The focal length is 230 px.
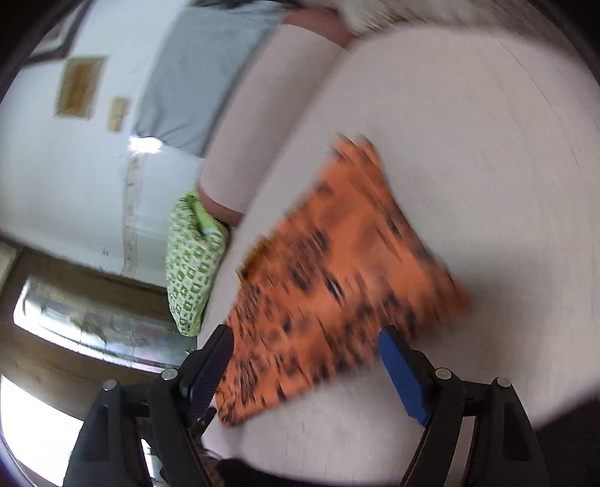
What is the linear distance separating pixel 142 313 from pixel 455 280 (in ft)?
5.33

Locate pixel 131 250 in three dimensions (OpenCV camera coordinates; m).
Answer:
(-1.065, -0.070, 1.151)

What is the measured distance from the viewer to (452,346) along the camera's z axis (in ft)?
0.40

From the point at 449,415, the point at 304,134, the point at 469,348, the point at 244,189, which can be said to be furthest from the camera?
the point at 244,189

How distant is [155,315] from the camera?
127.3 centimetres

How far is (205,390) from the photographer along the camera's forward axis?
0.240 feet

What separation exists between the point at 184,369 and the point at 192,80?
2.622 ft

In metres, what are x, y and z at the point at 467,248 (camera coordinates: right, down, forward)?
(0.113, -0.009, 0.130)

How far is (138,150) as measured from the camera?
72.0 cm

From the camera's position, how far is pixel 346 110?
0.33 meters

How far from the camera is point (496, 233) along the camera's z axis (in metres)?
0.11

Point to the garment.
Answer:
[337,281]

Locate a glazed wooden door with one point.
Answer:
(93, 321)

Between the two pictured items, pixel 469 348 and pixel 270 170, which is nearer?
pixel 469 348

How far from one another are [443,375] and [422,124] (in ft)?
0.75

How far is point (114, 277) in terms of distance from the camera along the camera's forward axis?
1.19 meters

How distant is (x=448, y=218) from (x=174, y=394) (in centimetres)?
19.3

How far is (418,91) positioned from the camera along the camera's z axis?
192 millimetres

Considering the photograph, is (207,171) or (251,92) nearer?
(251,92)
